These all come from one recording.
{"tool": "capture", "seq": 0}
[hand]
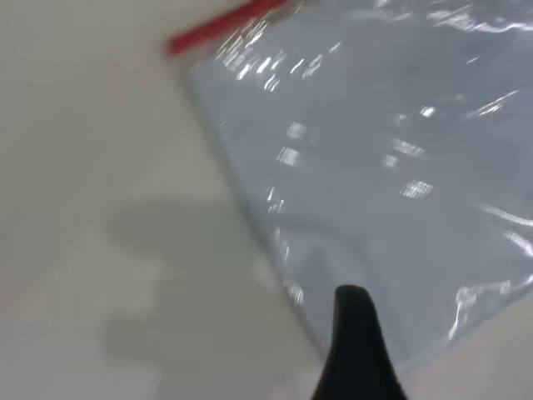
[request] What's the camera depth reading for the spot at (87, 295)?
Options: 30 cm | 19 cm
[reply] 30 cm
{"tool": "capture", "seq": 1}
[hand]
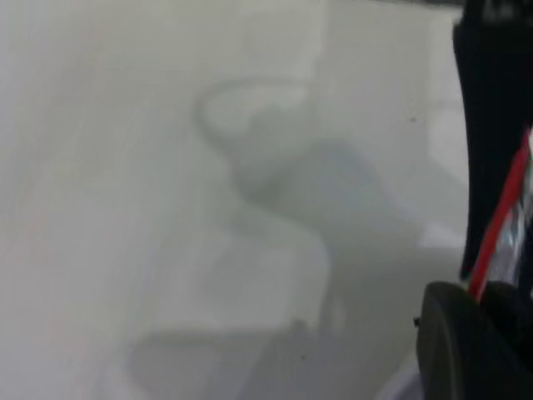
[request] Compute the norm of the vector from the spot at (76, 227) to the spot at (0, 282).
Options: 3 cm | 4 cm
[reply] 4 cm
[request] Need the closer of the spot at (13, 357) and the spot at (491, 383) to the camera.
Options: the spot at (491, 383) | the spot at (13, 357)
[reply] the spot at (491, 383)
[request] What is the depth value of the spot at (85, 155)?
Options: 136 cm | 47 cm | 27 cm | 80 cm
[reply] 27 cm
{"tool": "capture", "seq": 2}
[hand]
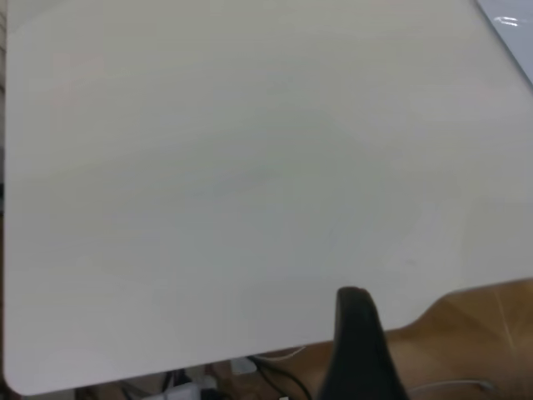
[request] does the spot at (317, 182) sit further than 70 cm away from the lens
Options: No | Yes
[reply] No
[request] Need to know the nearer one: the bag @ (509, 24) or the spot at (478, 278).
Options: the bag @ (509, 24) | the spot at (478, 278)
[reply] the spot at (478, 278)
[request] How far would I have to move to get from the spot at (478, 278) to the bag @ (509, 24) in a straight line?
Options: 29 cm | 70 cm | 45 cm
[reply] 29 cm
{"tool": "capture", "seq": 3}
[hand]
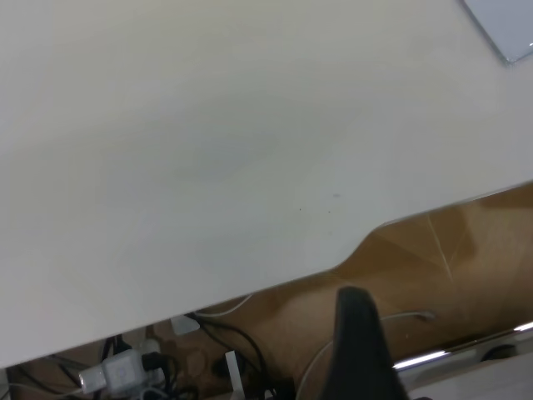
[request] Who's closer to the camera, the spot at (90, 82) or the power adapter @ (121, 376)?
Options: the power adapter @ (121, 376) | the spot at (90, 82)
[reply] the spot at (90, 82)
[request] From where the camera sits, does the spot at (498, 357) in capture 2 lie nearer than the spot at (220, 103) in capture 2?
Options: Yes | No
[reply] No
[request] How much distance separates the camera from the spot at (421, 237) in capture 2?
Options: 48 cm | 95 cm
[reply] 48 cm
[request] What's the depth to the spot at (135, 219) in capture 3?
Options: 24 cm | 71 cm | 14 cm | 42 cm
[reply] 42 cm
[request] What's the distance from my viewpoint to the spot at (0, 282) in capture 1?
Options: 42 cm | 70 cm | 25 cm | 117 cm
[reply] 25 cm
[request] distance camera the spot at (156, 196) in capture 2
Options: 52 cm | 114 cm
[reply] 52 cm
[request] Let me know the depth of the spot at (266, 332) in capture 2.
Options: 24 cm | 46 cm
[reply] 46 cm
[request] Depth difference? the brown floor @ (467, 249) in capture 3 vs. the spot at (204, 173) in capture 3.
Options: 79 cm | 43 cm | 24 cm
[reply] 79 cm
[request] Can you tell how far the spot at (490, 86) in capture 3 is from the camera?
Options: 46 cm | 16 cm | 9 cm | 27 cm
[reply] 46 cm
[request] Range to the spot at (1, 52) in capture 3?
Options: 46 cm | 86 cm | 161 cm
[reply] 46 cm
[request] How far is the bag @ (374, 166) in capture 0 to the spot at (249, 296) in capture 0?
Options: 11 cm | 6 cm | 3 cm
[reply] 11 cm
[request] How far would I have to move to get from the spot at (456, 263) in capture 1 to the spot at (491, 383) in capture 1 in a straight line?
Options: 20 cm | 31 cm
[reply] 20 cm
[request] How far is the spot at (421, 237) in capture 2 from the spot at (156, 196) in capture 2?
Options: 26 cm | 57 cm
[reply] 26 cm
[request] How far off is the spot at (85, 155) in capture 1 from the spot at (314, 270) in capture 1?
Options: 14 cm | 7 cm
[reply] 14 cm
